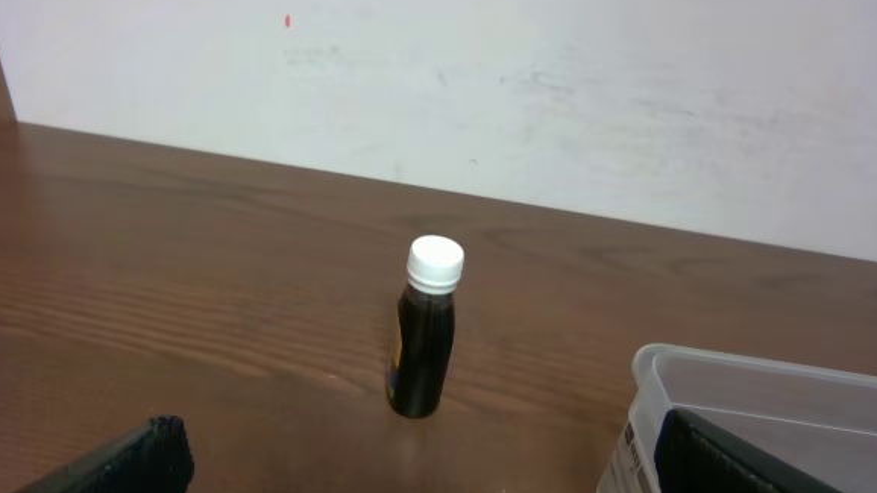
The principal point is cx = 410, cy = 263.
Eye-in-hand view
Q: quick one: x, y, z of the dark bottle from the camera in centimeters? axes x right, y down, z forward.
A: (0.8, 2.3, 26.9)
